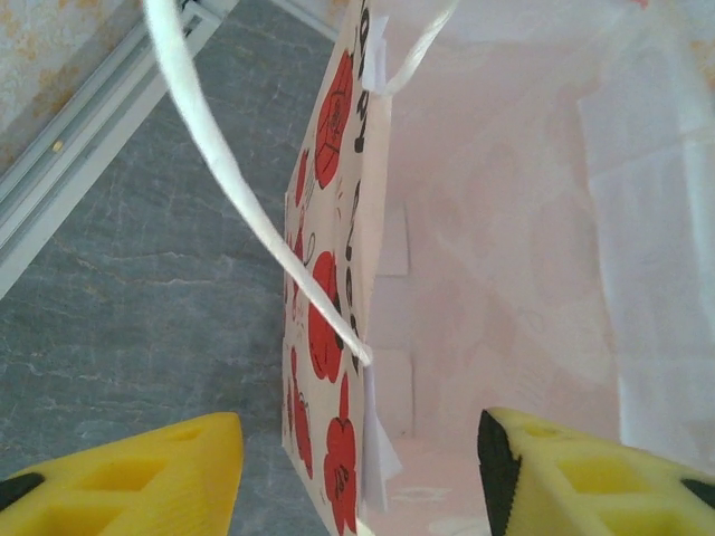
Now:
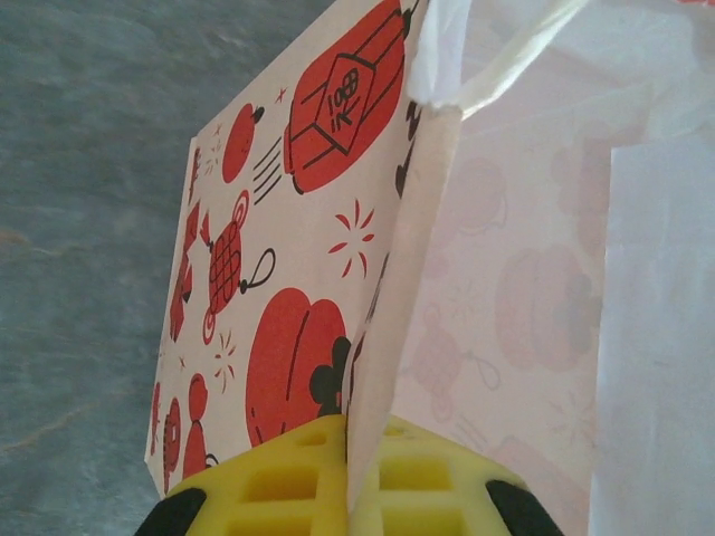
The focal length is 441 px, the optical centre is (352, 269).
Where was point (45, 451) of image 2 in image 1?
out of view
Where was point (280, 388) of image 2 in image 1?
moved
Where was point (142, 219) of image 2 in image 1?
[270, 522]
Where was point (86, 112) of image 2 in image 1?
[256, 397]
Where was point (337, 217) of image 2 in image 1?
moved
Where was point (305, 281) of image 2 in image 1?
moved
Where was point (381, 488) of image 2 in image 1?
on the gripper
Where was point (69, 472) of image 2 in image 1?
out of view
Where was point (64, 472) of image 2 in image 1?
out of view
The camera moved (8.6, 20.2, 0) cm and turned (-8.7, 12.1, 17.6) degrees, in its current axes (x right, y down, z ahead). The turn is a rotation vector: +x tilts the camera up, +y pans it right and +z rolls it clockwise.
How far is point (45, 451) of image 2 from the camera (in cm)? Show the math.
Match in image 1: out of view, so can't triangulate
Depth ≈ 29.7 cm
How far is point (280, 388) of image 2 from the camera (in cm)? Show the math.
Match in image 1: it moved, so can't triangulate
Depth ≈ 12.3 cm
